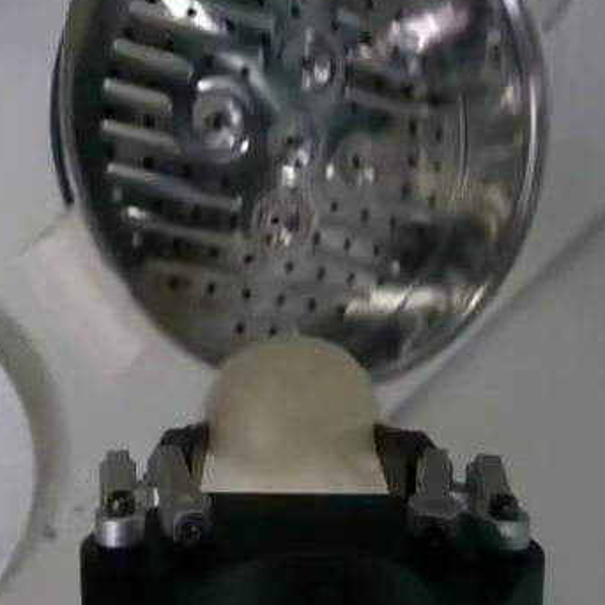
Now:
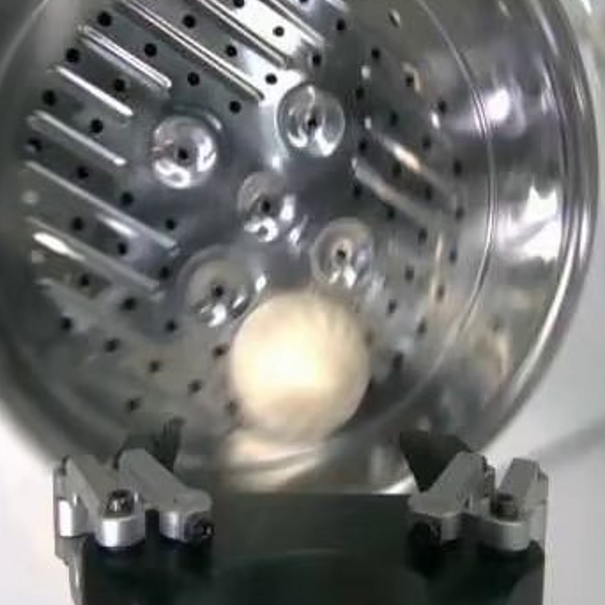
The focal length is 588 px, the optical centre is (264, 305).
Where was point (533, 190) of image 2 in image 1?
[486, 65]
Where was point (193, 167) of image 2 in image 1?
[228, 130]
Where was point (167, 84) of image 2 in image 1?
[189, 69]
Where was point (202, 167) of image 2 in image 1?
[234, 127]
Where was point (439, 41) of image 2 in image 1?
out of view
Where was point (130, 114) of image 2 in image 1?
[169, 103]
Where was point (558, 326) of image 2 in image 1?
[538, 164]
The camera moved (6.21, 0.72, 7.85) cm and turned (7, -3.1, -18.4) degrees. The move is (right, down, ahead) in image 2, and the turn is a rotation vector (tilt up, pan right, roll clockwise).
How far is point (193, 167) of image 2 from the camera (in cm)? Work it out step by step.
Match in image 1: (228, 130)
Lens distortion: small
With the camera's turn undone = (228, 130) rotated by (-7, 3.1, 18.4) degrees = (304, 207)
Shift in x = 304 - 193 = 111 px
Pixels from centre = 304 - 264 = 40 px
Depth = (focal length * move right - pixels from centre * move ahead) / shift = (588 * 6.21 - 40 * 7.85) / 111 = (3651.48 - 314) / 111 = 3337.48 / 111 = 30.1 cm
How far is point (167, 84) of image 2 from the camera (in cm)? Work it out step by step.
Match in image 1: (189, 69)
Lens distortion: small
With the camera's turn undone = (189, 69) rotated by (-7, 3.1, 18.4) degrees = (287, 142)
Shift in x = 287 - 167 = 120 px
Pixels from centre = 287 - 264 = 23 px
Depth = (focal length * move right - pixels from centre * move ahead) / shift = (588 * 6.21 - 23 * 7.85) / 120 = (3651.48 - 180.55) / 120 = 3470.93 / 120 = 28.9 cm
